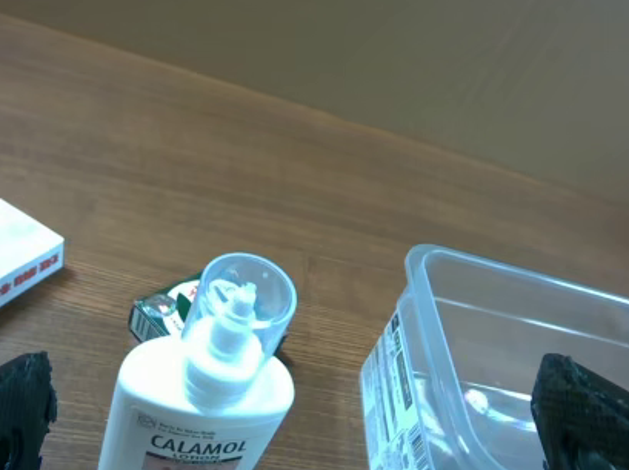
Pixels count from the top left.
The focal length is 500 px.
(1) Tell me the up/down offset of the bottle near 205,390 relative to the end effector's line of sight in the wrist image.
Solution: 4.7 cm down
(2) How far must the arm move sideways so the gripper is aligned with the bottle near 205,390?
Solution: 2.8 cm to the left
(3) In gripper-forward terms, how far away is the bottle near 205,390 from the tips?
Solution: 4.1 cm
